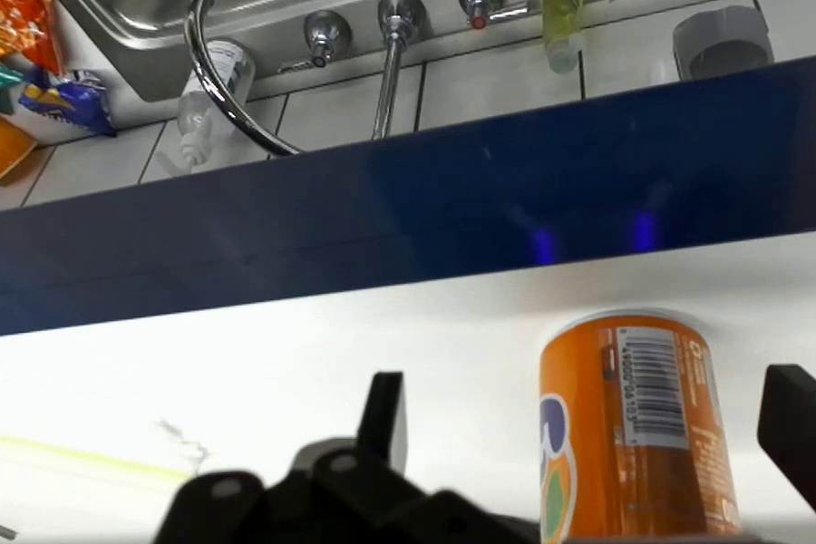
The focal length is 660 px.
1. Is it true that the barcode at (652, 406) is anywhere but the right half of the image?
no
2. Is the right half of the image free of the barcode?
no
